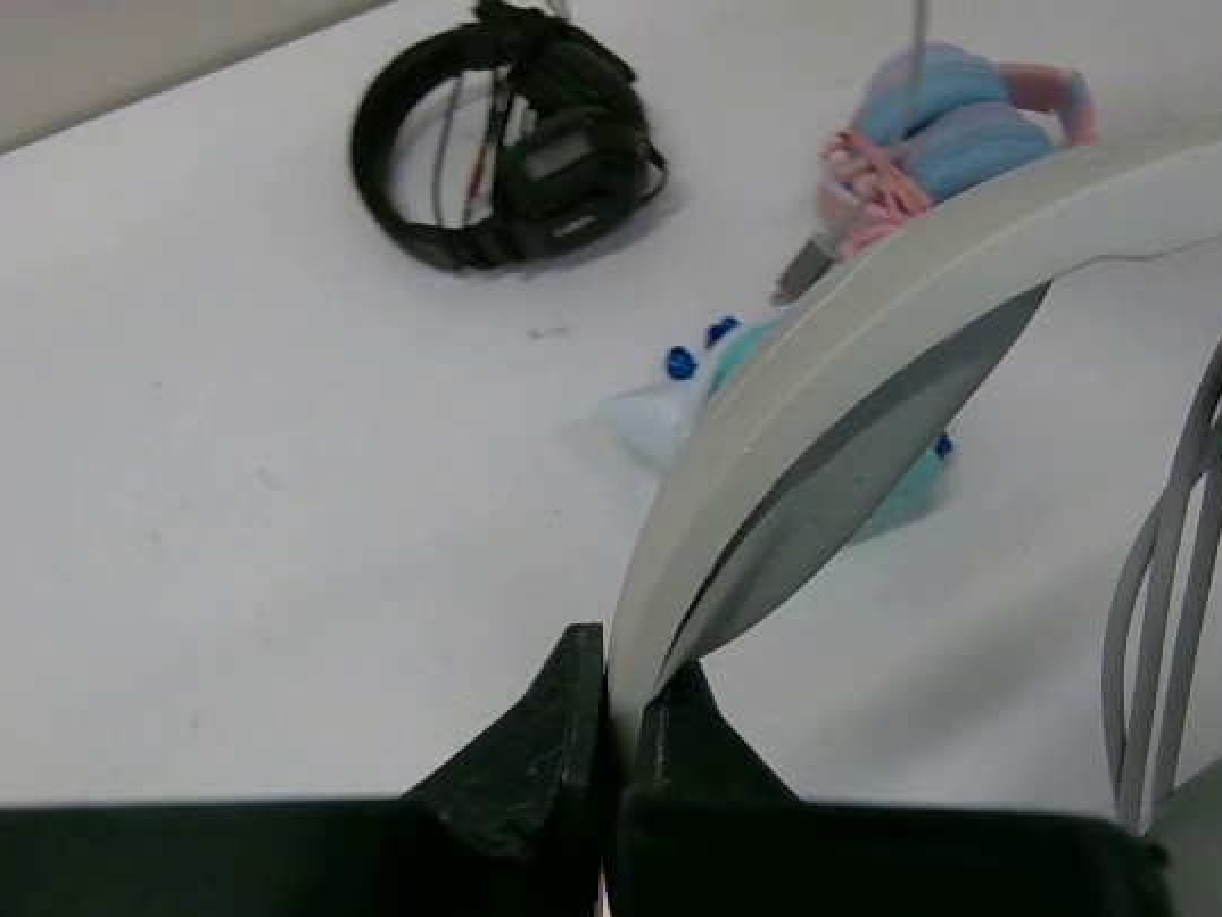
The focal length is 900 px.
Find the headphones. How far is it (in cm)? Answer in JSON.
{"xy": [572, 176], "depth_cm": 48.7}
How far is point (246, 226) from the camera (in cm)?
55.1
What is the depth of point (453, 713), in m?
0.435
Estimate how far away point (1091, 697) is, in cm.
43.6
